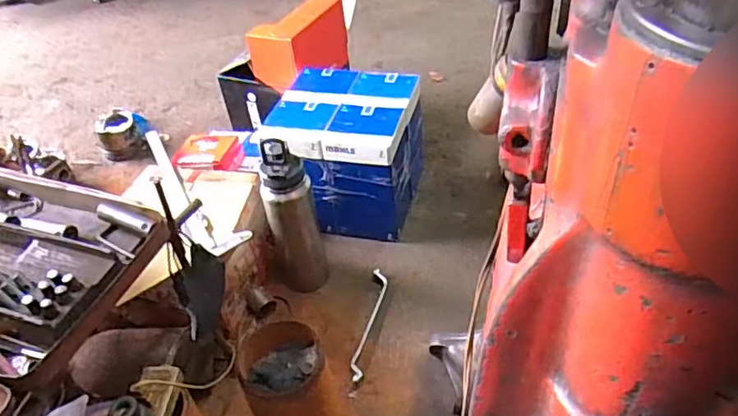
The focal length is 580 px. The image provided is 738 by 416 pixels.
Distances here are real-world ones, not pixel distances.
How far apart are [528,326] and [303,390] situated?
1.245 ft

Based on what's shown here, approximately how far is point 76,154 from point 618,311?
4.622ft

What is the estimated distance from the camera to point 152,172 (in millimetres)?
1022

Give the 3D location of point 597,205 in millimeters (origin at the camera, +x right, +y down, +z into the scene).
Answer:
(98, -1, 250)

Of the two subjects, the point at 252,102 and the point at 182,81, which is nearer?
the point at 252,102

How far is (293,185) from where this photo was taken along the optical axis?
87.9 cm

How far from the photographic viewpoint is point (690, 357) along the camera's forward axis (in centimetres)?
27.2

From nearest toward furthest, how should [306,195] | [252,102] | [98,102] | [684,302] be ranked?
[684,302]
[306,195]
[252,102]
[98,102]

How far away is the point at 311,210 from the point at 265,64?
40.7cm

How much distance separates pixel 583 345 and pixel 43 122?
154.2cm

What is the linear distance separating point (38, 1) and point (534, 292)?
242.2 centimetres

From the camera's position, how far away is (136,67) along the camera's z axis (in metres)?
1.686

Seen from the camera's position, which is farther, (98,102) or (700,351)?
(98,102)

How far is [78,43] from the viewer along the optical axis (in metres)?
1.846

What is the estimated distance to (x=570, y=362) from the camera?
12.95 inches

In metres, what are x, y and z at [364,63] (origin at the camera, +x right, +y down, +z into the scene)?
(-0.013, -0.405, 1.636)

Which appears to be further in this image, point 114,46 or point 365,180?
point 114,46

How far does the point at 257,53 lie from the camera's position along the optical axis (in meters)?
1.158

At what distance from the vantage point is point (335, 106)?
1.036 meters

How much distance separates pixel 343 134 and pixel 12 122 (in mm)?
1034

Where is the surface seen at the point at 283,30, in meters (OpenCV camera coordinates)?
(-0.164, -0.339, 1.113)

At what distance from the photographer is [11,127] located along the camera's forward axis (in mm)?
1499

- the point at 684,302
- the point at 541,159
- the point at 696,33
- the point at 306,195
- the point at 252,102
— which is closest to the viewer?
the point at 696,33
